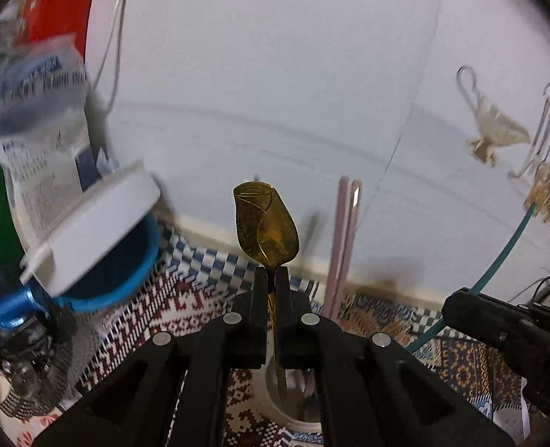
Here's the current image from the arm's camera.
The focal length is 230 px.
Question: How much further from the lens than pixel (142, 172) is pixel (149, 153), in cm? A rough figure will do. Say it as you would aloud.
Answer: seven centimetres

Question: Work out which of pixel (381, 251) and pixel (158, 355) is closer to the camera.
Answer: pixel (158, 355)

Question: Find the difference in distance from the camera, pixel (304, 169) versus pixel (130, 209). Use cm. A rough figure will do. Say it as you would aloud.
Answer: six centimetres

